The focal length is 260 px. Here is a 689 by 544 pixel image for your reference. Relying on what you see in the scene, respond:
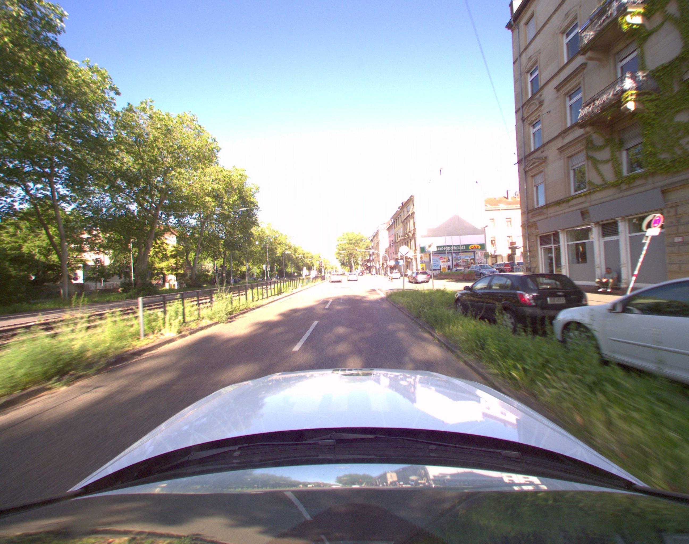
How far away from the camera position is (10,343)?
11.1 ft

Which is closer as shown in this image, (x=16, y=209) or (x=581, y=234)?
(x=581, y=234)

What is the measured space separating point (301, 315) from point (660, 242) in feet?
46.5

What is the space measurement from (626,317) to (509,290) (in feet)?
9.00

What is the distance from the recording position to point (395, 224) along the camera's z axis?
61544mm

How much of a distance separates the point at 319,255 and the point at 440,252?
20.8 metres

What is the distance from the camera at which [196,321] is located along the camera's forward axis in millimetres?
7484

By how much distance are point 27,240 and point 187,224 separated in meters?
20.3

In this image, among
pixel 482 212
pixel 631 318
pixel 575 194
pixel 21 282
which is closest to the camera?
pixel 631 318

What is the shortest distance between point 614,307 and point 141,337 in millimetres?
8475

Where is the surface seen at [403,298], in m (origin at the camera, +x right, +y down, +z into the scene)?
(2.19, 1.14, 10.46)

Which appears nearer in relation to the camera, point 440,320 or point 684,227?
point 440,320

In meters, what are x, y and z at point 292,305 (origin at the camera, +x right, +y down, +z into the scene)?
(-2.59, 1.58, 11.72)

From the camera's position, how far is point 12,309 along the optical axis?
50.0 feet

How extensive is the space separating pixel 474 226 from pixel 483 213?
269cm

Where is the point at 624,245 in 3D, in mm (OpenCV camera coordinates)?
(12064, -1107, 11297)

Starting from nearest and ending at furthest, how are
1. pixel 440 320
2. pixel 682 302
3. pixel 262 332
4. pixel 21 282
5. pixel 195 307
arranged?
1. pixel 682 302
2. pixel 440 320
3. pixel 262 332
4. pixel 195 307
5. pixel 21 282

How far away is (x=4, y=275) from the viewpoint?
1688 cm

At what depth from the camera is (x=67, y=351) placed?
3.72 metres

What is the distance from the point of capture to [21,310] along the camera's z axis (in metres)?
15.6

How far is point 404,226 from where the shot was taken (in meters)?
53.1

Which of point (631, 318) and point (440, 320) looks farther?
point (440, 320)

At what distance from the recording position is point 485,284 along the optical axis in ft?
24.3
